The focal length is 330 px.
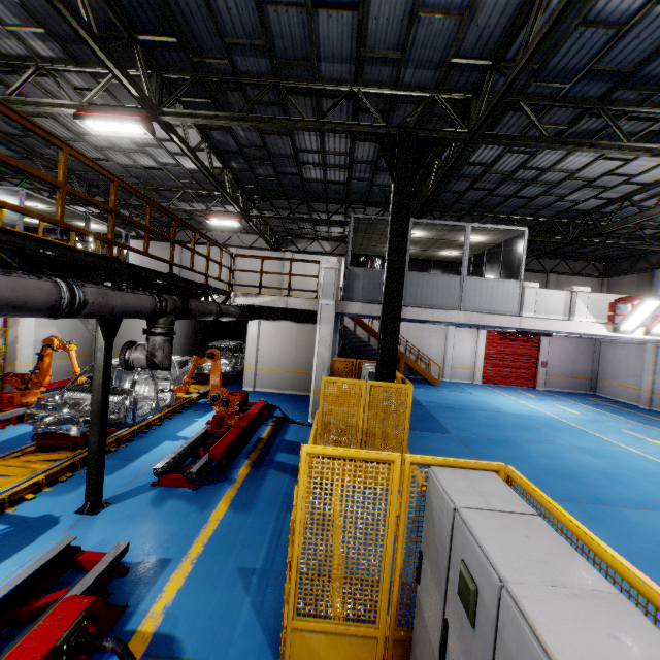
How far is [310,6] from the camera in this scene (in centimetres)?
597

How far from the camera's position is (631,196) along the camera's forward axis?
1218cm

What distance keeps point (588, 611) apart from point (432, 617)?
1.49 m

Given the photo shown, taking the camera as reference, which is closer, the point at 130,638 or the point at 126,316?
the point at 130,638

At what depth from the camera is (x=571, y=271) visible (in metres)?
22.8

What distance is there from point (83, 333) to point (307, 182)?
11.8 metres

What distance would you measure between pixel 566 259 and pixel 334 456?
2609 centimetres

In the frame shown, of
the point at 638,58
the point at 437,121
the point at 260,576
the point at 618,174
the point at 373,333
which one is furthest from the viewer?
the point at 373,333

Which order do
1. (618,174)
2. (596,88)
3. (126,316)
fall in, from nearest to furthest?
(126,316)
(596,88)
(618,174)

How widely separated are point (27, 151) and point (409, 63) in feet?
47.9

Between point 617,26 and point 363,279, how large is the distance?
25.2 feet

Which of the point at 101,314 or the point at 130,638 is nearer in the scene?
the point at 130,638

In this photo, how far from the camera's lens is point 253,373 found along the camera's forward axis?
15.0 metres

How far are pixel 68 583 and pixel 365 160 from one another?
12.6 meters

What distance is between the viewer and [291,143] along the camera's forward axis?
35.2 feet

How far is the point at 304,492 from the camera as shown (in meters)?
3.22

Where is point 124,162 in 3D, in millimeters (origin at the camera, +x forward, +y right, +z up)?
(13438, -8377, 6824)

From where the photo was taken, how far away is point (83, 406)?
26.2 ft

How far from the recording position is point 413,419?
498 inches

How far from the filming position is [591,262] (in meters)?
22.6

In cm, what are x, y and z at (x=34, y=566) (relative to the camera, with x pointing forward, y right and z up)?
(378, -338, -271)

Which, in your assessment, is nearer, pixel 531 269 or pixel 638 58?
pixel 638 58

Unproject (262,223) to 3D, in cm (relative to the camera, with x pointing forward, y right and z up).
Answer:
(1880, -385, 608)
